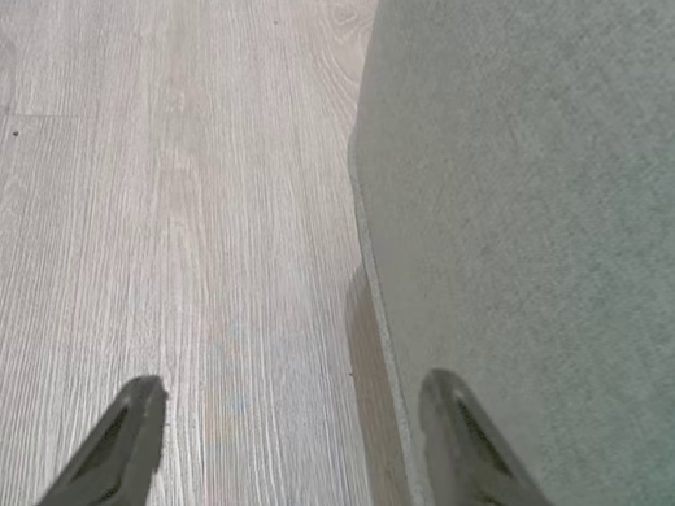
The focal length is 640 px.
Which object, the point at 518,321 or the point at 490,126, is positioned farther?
the point at 490,126

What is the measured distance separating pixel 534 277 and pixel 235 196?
0.39 meters

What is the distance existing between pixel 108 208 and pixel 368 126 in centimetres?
25.9

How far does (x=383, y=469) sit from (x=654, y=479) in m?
0.28

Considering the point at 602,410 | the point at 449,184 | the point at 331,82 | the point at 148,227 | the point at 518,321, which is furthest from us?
the point at 331,82

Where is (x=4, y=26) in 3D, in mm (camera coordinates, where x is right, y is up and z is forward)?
(-346, 235, 657)

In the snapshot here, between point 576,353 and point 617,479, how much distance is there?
33 millimetres

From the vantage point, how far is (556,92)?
194mm

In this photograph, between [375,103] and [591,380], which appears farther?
[375,103]

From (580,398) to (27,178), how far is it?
1.614 feet

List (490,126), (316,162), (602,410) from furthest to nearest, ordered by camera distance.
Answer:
(316,162) → (490,126) → (602,410)

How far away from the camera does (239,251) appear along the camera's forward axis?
0.51 meters

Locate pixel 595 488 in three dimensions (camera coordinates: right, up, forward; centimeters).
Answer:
(6.4, -5.9, 16.4)

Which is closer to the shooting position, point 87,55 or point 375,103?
point 375,103

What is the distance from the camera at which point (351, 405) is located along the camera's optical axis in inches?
17.28

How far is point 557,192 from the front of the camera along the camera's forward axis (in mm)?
188

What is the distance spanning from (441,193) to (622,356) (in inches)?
4.56

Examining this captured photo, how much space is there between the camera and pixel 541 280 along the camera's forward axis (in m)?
0.19

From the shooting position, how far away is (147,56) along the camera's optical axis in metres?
0.66

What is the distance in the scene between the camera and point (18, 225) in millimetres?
496

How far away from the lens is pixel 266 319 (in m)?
0.47

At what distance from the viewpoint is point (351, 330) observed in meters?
0.48

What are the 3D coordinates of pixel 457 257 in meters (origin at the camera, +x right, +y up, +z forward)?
(0.044, -0.002, 0.244)
